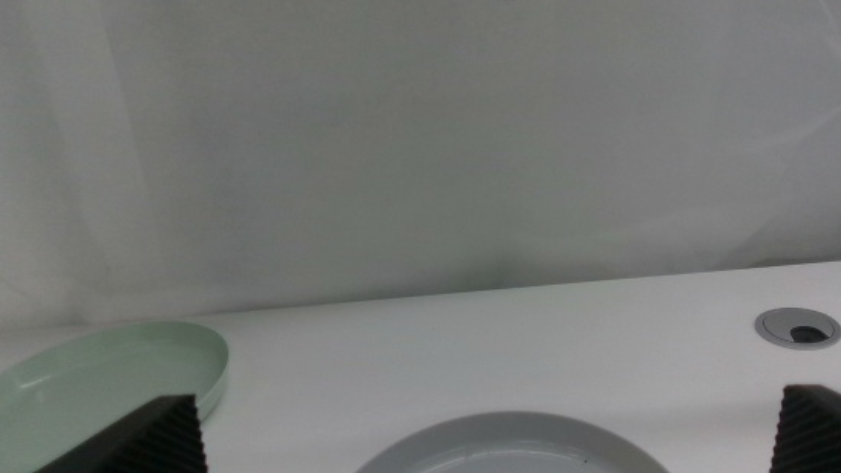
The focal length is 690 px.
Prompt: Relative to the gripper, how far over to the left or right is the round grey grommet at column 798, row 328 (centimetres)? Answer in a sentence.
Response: The lateral move that lines the hand up with the round grey grommet at column 798, row 328 is 23.2 centimetres right.

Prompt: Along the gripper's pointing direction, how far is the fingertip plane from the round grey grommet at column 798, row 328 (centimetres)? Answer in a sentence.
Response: The along-axis distance from the fingertips to the round grey grommet at column 798, row 328 works out to 35.4 centimetres.

